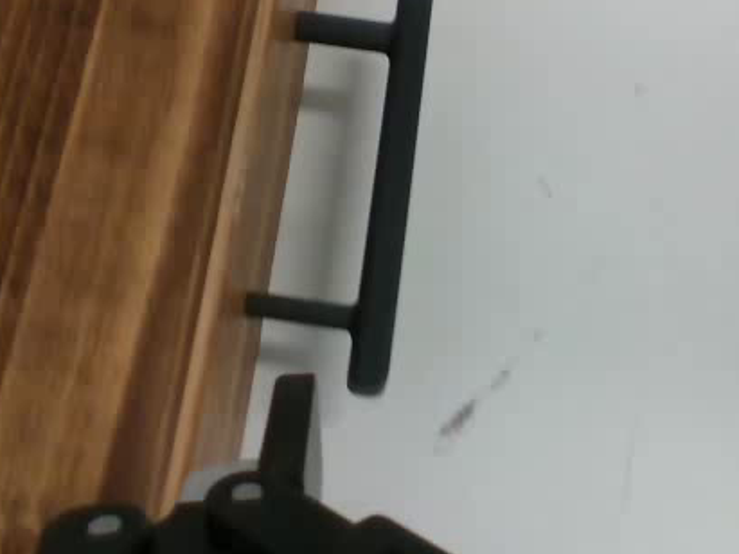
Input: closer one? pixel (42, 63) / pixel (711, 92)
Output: pixel (42, 63)
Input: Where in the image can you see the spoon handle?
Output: not in frame
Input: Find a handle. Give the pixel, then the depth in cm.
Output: (383, 189), 41.5 cm
